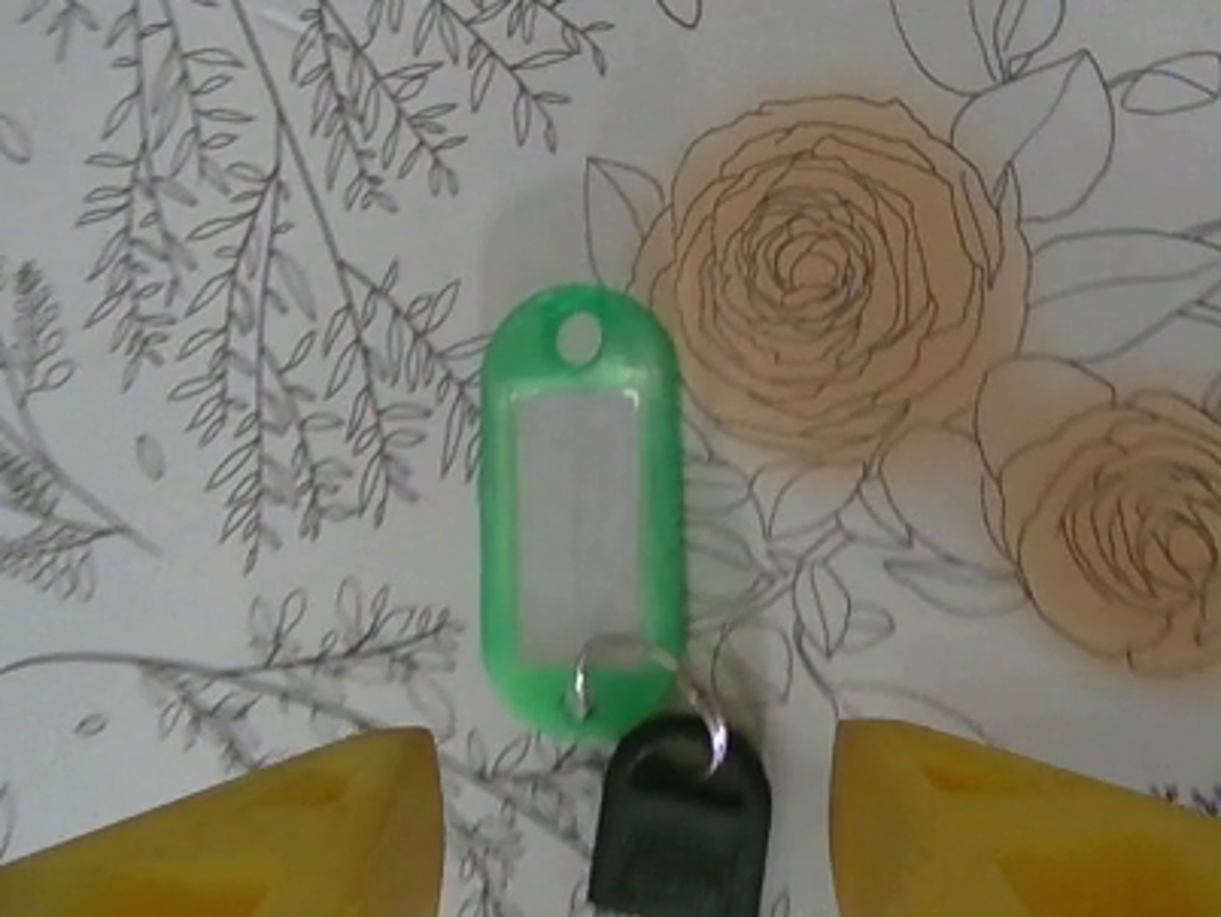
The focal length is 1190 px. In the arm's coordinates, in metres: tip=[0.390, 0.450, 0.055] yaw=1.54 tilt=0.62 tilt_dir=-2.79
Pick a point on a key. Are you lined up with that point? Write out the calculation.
Key: at (684, 827)
Where the gripper would land if lowered vertically: (708, 714)
Gap right in the image ~ -0.003 m
Gap up in the image ~ -0.011 m
Image right, in the arm's axes = (cos(yaw), sin(yaw)) = (cos(1.54), sin(1.54)) = (0.031, 1.000)
Image up, in the arm's axes = (-sin(yaw), cos(yaw)) = (-1.000, 0.031)
Move = gap right * image right + gap up * image up = -0.003 * (0.031, 1.000) + (-0.011) * (-1.000, 0.031) = (0.011, -0.003) m
Goal = tip + move = (0.390, 0.450) + (0.011, -0.003) = (0.401, 0.447) m
Length of the move = sqrt(0.011**2 + (-0.003)**2) = 0.011 m
Lined up (within 0.02 m)? 0.011 < 0.02, so yes
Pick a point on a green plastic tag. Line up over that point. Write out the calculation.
Green plastic tag: at (578, 505)
Where the gripper would land if lowered vertically: (708, 714)
Gap right in the image ~ -0.015 m
Gap up in the image ~ 0.022 m
Image right, in the arm's axes = (cos(yaw), sin(yaw)) = (cos(1.54), sin(1.54)) = (0.031, 1.000)
Image up, in the arm's axes = (-sin(yaw), cos(yaw)) = (-1.000, 0.031)
Move = gap right * image right + gap up * image up = -0.015 * (0.031, 1.000) + 0.022 * (-1.000, 0.031) = (-0.022, -0.014) m
Goal = tip + move = (0.390, 0.450) + (-0.022, -0.014) = (0.368, 0.436) m
Length of the move = sqrt((-0.022)**2 + (-0.014)**2) = 0.026 m
Lined up before moving (within 0.02 m)? 0.026 >= 0.02, so no
